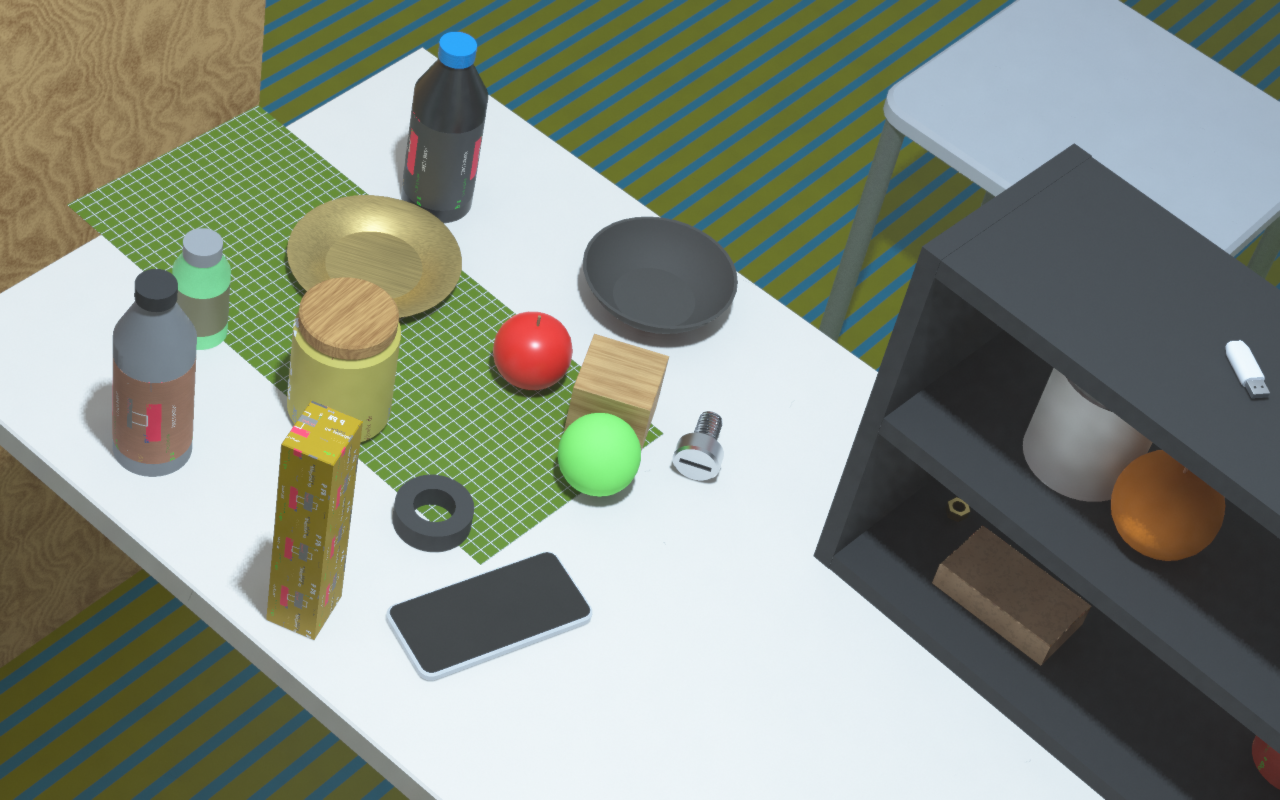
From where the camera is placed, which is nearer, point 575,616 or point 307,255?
point 575,616

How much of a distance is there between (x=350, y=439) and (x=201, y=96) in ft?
2.734

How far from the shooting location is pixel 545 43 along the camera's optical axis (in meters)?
3.540

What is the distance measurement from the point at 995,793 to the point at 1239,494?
0.336 meters

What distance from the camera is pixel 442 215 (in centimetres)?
200.4

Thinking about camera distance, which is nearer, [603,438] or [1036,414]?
[1036,414]

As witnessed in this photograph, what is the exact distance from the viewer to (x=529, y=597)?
5.747 feet

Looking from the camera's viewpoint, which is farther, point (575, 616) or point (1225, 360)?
point (575, 616)

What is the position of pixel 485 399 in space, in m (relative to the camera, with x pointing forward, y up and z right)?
(1.886, 0.000, -0.122)

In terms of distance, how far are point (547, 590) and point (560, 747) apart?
13.2cm

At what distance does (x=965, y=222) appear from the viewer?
5.290 feet

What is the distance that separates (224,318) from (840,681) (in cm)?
55.5

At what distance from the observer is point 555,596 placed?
1756mm

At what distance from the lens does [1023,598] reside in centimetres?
178.6

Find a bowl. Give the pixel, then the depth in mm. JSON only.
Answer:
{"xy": [659, 274], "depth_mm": 2008}

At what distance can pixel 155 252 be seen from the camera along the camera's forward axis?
1933mm

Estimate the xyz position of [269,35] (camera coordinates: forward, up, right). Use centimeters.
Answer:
(344.9, 52.8, -53.6)

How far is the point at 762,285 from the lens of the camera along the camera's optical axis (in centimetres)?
327.0
